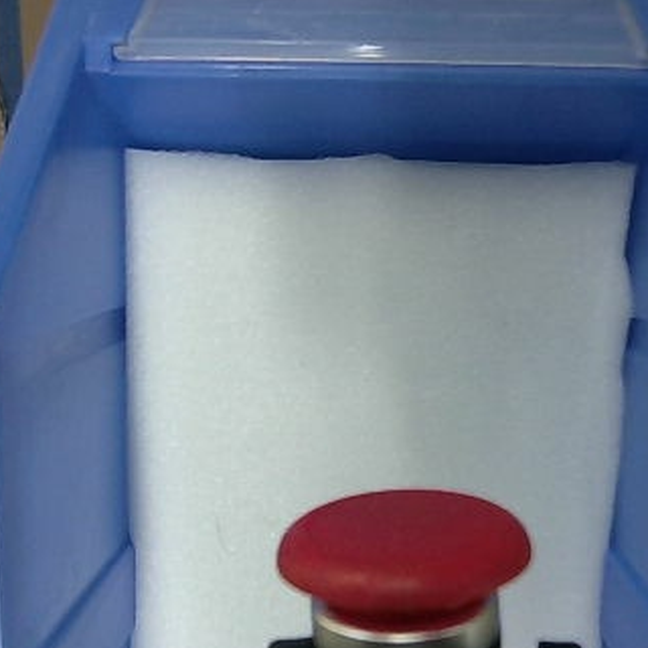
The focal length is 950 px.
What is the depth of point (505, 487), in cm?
32.7
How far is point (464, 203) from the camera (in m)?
0.31
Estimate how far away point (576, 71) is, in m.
0.27
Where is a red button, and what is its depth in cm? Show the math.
Pixel: (393, 557)
Endpoints: (278, 560), (527, 560)
Apparent size = 527 - 278 = 249 px
True size ~ 4.1 cm
Distance = focal length * true size / apparent size = 950 * 4.1 / 249 = 15.6 cm
